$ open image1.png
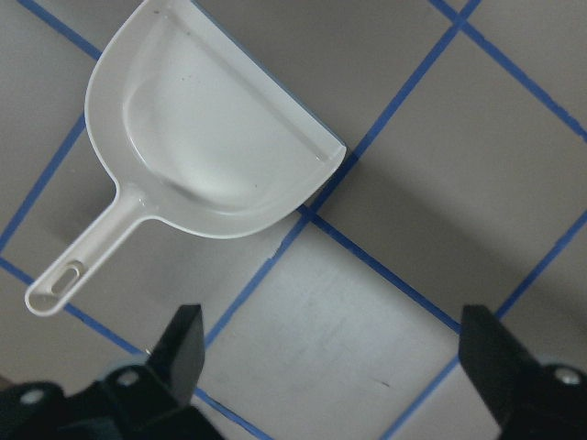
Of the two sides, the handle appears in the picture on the left.
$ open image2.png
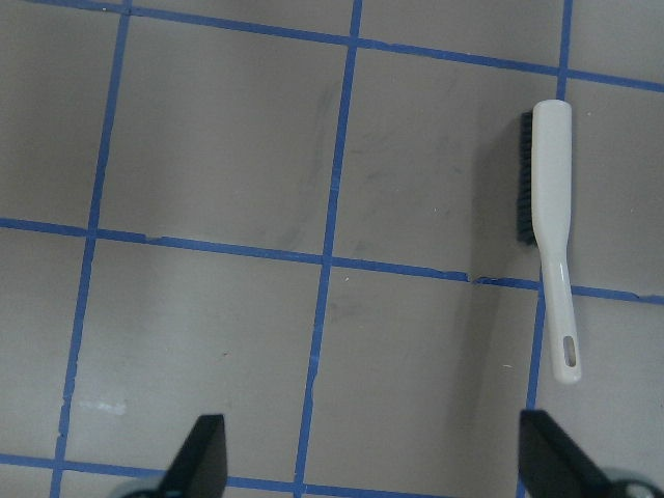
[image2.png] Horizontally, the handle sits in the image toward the right.
